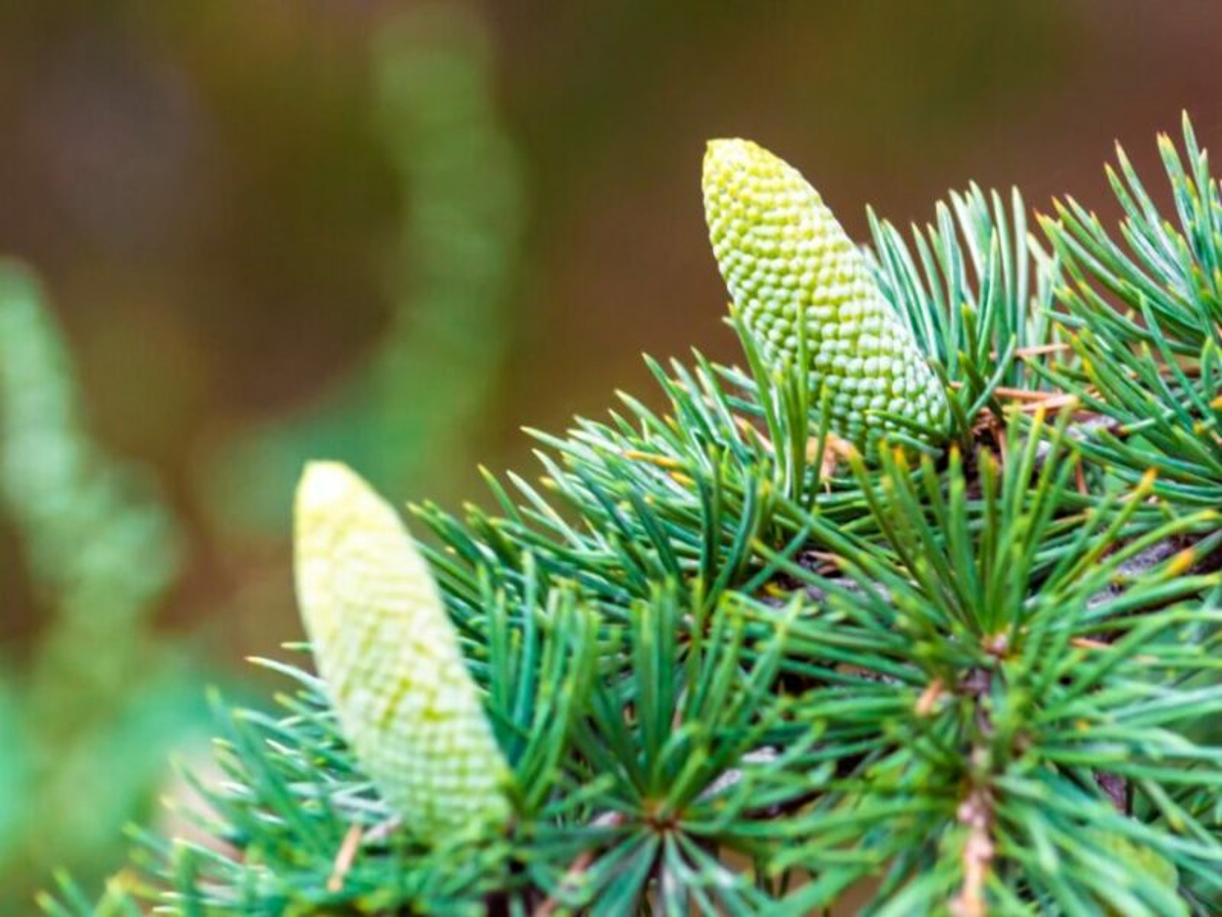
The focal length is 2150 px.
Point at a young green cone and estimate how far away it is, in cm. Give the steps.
Location: (393, 657)
Endpoints: (313, 465), (460, 826)
Apparent span = √((460 - 313)² + (826 - 465)²) = 390 px
Physical span ≈ 3.5 cm
Distance from the camera = focal length · physical span / apparent span = 2150 · 3.5 / 390 = 19.3 cm
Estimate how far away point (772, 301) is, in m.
0.233
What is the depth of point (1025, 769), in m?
0.193
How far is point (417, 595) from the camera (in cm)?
19.5
